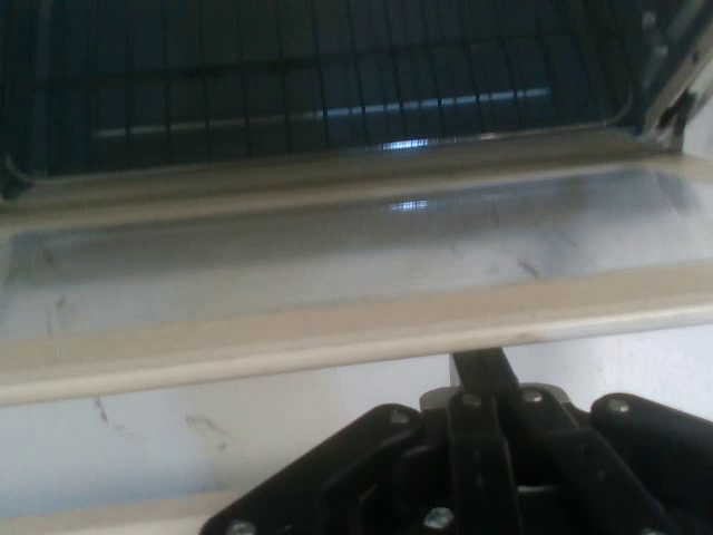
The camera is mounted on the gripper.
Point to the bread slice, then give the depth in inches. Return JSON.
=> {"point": null, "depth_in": null}
Need to know the nearer one: the point at (490,457) or the point at (609,122). Return JSON.
=> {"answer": "point at (490,457)"}
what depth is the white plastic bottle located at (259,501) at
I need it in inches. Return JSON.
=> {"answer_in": null}
What's the z-distance of the point at (17,278) from the camera? I need it in inches. Return JSON.
=> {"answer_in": 16}
